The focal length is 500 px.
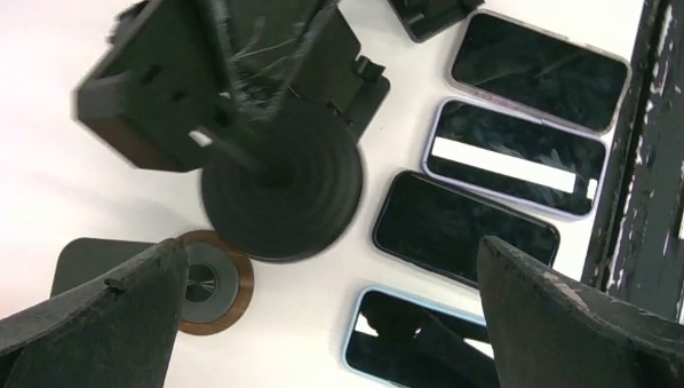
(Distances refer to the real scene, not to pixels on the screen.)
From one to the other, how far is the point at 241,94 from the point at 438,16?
0.354 m

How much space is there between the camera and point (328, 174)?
319 mm

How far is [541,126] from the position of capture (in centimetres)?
43.1

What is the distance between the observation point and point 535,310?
10.5cm

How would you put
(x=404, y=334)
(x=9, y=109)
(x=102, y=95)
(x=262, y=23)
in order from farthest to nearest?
1. (x=9, y=109)
2. (x=404, y=334)
3. (x=262, y=23)
4. (x=102, y=95)

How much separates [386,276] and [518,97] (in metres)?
0.196

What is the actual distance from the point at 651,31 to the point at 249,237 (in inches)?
15.75

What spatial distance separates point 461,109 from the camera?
43.8cm

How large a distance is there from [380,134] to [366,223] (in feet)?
0.268

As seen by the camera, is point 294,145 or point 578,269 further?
point 578,269

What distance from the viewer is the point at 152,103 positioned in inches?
4.50

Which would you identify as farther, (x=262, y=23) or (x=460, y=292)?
(x=460, y=292)

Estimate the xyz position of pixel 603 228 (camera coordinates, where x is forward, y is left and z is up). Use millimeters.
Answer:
(428, -226, -30)

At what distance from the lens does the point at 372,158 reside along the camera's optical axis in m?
0.448

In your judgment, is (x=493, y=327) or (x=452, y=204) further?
(x=452, y=204)

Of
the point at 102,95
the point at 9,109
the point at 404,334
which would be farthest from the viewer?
the point at 9,109

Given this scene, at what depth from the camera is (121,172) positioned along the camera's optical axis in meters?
0.464

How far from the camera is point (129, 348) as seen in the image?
0.106 metres

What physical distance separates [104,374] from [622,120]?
1.512 ft

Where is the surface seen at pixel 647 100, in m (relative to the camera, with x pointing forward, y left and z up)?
(0.436, -0.271, 0.083)

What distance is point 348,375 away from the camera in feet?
1.410

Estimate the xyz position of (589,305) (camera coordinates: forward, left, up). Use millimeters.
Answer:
(92, -46, -21)

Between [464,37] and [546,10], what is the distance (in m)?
0.081
